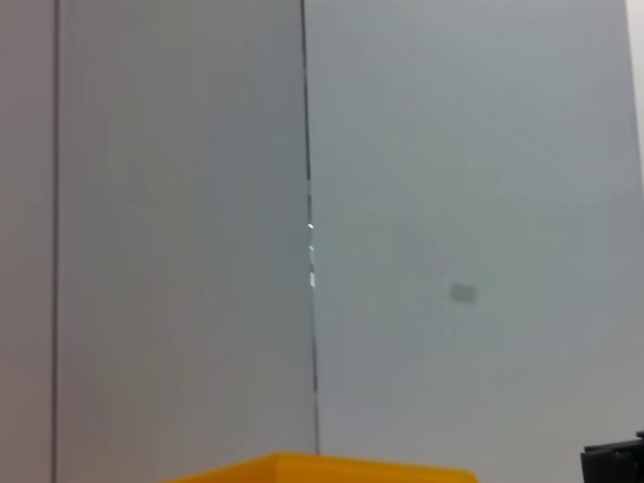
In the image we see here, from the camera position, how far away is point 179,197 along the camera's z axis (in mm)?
724

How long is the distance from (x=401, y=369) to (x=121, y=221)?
1.304ft

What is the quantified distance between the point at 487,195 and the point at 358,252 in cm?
17.6

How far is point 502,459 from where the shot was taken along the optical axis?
819mm

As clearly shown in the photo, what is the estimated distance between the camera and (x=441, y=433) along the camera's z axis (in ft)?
2.79

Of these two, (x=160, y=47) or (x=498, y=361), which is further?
(x=498, y=361)

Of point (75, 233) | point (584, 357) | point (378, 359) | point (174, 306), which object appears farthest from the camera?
point (378, 359)

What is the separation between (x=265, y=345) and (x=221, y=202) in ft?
0.57

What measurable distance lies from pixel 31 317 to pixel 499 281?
1.673 ft

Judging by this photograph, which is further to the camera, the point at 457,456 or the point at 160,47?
the point at 457,456

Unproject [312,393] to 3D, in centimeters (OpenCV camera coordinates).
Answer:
(-1.2, 19.3, 91.3)

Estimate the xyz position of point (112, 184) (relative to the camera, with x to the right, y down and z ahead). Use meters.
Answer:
(-0.186, -0.051, 0.649)

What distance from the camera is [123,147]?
0.67 meters

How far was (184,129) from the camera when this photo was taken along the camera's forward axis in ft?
2.44

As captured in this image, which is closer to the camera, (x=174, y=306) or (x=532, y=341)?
(x=174, y=306)

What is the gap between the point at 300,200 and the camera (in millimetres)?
929

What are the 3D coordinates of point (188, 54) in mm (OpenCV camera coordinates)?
(-140, -196, 762)

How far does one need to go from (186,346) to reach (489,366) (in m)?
0.35

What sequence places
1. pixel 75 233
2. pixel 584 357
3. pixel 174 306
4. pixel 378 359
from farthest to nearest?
pixel 378 359
pixel 584 357
pixel 174 306
pixel 75 233

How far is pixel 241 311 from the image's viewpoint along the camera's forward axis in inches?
31.37

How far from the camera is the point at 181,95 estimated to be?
29.26 inches

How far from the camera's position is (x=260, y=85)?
34.46 inches

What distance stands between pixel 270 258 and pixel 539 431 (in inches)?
14.32
